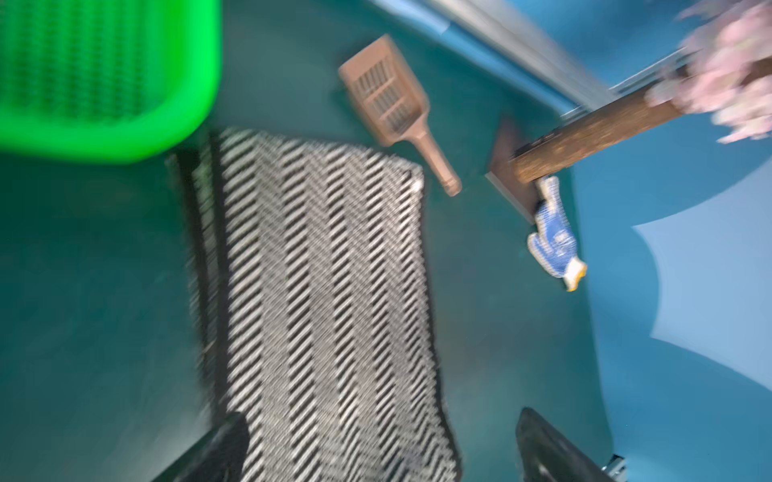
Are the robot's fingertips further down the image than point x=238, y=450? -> no
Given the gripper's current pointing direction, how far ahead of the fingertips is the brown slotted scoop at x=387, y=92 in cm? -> 31
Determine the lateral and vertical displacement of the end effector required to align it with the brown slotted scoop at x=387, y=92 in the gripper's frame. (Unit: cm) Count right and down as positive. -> [1, -10]
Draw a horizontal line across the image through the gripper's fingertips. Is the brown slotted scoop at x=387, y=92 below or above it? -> above
